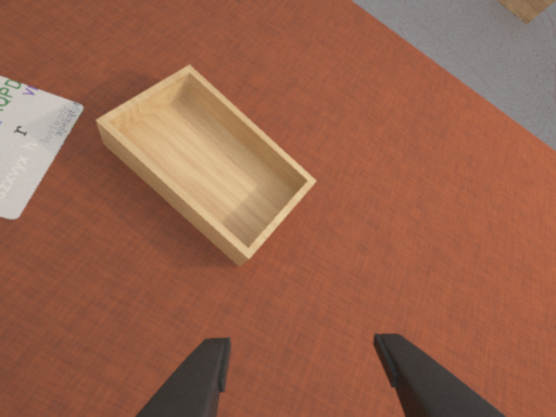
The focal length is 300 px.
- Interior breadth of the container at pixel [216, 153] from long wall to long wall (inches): 2.6 inches
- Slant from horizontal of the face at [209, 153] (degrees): 0 deg
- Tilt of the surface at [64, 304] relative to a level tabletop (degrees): 0 deg
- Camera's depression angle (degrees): 62 deg
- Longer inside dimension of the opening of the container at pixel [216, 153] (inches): 4.4 inches
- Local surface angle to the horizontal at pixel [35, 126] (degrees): 0 deg
